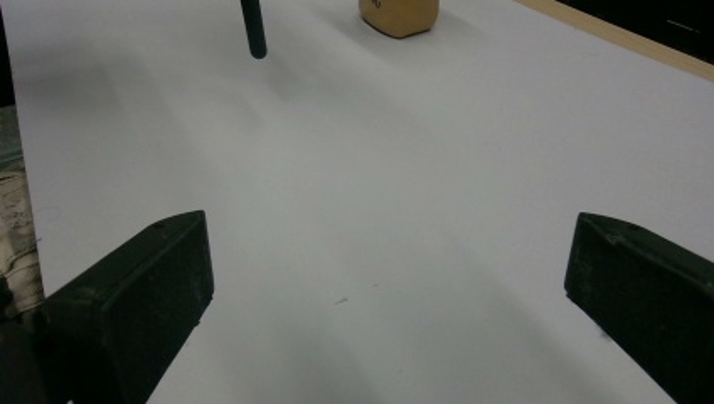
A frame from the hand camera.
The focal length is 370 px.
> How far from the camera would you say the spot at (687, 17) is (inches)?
54.1
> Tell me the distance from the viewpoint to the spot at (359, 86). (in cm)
30.2
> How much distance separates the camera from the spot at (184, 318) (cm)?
7.8
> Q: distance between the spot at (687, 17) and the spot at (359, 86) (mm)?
1749
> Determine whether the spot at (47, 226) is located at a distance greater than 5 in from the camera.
Yes.
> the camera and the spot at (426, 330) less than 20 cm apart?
Yes.
